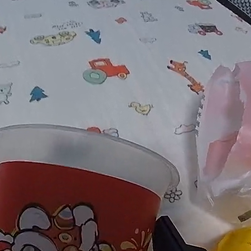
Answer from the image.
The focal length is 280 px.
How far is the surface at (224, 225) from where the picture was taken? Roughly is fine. roughly 7 inches
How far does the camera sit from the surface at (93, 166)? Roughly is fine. roughly 4 inches
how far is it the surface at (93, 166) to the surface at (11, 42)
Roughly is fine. roughly 10 inches
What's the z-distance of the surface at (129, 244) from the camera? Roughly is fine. roughly 4 inches
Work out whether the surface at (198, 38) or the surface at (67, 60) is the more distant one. the surface at (198, 38)
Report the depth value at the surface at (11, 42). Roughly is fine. roughly 11 inches
